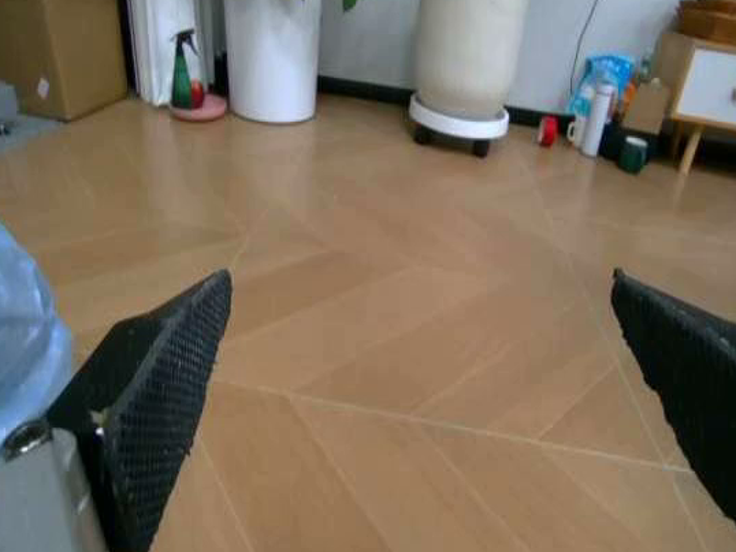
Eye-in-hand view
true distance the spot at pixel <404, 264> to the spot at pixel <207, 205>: 2 feet
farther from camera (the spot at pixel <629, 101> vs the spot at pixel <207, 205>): the spot at pixel <629, 101>
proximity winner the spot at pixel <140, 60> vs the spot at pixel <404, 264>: the spot at pixel <404, 264>
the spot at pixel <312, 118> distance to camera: 6 feet
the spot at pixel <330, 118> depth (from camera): 6 feet
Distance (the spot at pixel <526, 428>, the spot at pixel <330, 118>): 5 feet
